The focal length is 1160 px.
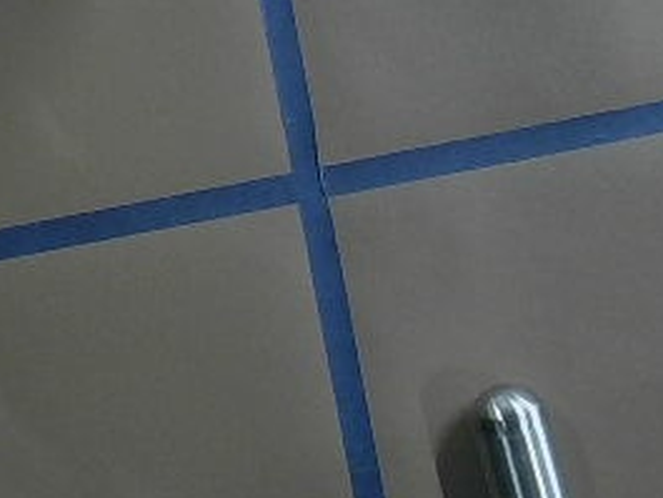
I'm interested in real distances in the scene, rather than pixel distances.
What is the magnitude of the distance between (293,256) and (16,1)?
12.0cm

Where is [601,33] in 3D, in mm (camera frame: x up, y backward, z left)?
(68, -374, -85)

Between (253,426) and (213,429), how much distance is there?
13 mm

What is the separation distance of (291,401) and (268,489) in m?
0.030

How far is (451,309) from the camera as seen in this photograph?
374mm

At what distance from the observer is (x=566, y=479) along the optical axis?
1.226ft

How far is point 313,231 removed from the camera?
374 millimetres

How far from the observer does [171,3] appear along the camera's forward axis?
0.373m

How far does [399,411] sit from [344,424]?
1.8 centimetres

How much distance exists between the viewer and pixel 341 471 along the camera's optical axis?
1.225ft

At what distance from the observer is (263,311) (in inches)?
14.71

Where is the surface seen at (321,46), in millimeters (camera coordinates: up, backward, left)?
(64, -373, 3)

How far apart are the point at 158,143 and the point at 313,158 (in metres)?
0.050

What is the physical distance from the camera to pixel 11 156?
0.373 meters

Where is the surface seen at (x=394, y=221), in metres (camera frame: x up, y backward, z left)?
(0.009, -0.373, -0.020)

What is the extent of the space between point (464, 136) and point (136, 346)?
125 mm

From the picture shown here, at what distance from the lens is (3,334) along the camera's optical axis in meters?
0.373

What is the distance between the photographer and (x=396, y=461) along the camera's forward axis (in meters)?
0.374
